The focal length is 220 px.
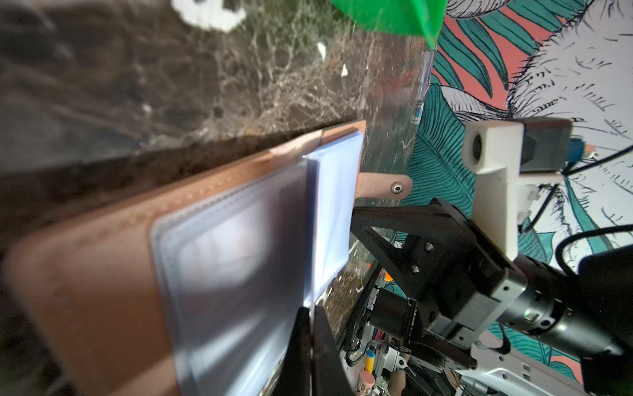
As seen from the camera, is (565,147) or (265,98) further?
(565,147)

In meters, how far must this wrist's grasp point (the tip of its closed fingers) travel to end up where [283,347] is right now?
0.05

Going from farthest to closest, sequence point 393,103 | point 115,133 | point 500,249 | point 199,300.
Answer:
point 393,103 → point 500,249 → point 199,300 → point 115,133

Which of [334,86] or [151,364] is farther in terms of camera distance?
[334,86]

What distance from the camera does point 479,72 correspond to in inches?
20.06

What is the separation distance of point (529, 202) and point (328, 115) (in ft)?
0.52

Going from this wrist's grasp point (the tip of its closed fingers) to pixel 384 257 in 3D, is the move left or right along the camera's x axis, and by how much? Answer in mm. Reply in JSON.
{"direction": "right", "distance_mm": 64}

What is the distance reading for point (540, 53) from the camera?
0.46m

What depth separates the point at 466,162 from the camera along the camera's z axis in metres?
0.17

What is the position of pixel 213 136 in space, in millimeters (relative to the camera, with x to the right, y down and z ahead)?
(-27, -14, 63)

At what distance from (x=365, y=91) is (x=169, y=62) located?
5.47 inches

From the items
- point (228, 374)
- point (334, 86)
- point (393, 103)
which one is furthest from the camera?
point (393, 103)

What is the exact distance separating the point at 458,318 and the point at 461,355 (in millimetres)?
227

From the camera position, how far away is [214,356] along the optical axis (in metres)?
0.08

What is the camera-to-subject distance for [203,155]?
0.06 m

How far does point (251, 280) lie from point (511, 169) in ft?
0.54

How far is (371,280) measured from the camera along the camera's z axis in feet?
1.28

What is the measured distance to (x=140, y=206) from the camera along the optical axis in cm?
4.7

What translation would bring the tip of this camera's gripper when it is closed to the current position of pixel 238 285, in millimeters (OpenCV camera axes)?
(-24, -20, -15)

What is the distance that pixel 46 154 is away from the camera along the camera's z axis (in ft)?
0.12

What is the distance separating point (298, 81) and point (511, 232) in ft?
0.54

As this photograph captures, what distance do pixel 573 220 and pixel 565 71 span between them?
286 mm

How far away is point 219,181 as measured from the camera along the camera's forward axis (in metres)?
0.06

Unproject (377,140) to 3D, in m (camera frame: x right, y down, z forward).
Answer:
(0.069, -0.048, 0.225)

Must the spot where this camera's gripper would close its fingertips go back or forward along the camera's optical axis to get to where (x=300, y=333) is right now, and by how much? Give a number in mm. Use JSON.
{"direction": "back", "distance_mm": 18}

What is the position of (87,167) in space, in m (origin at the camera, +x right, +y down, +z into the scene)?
(-0.042, -0.004, 0.042)

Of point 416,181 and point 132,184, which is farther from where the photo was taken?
point 416,181
